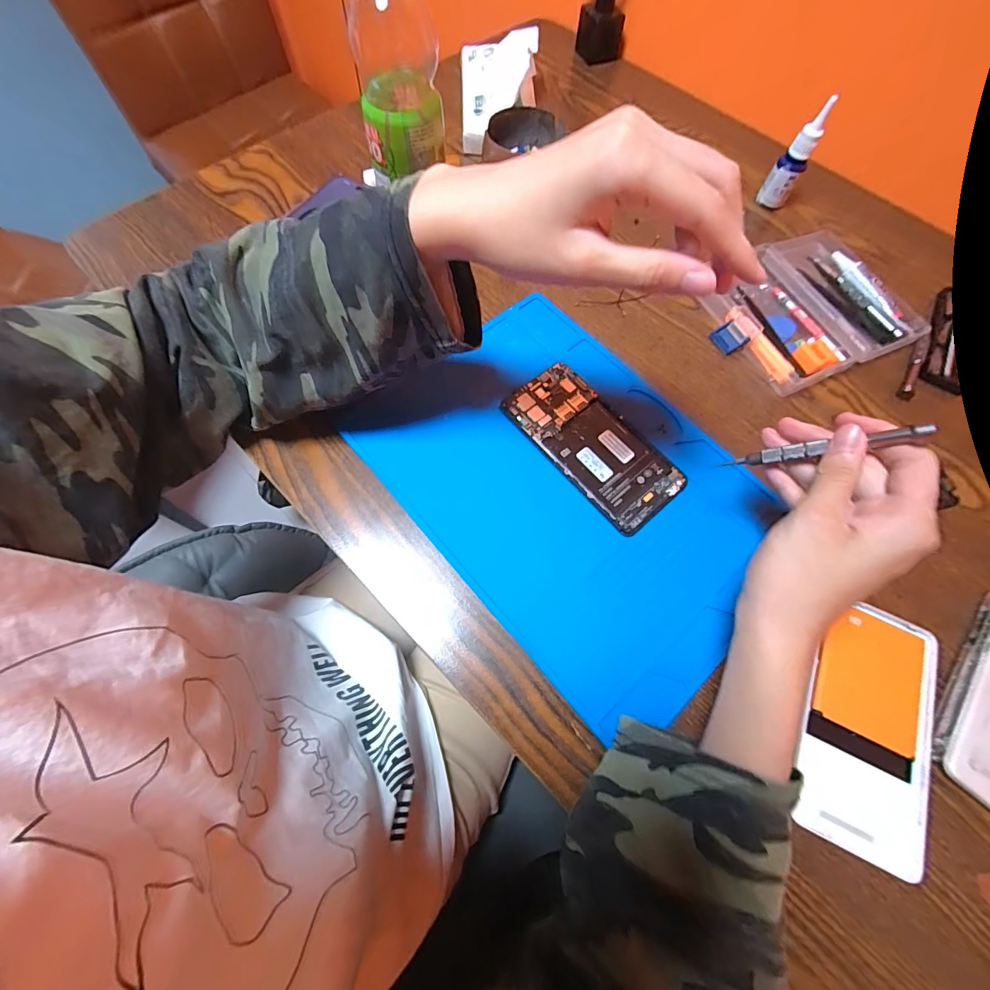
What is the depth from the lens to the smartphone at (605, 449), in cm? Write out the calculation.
Edges: (528, 381), (659, 512)
True span across the view ≈ 15.0 cm
Span in the image = √((659 - 528)² + (512 - 381)²) = 185 px
Focal length ≈ 430 px
Depth = focal length × true span / span in the image = 430 × 15.0 / 185 = 34.9 cm
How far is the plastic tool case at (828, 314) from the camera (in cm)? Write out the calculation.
Edges: (759, 245), (862, 363)
True span across the view ≈ 14.8 cm
Span in the image = √((862 - 759)² + (363 - 245)²) = 157 px
Depth = focal length × true span / span in the image = 430 × 14.8 / 157 = 40.5 cm
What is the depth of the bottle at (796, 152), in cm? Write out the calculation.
Edges: (834, 94), (765, 208)
True span across the view ≈ 13.7 cm
Span in the image = √((834 - 765)² + (208 - 94)²) = 133 px
Depth = focal length × true span / span in the image = 430 × 13.7 / 133 = 44.3 cm
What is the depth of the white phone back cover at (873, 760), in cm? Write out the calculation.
Edges: (878, 609), (859, 858)
True span across the view ≈ 16.2 cm
Span in the image = √((878 - 859)² + (858 - 609)²) = 250 px
Depth = focal length × true span / span in the image = 430 × 16.2 / 250 = 27.9 cm
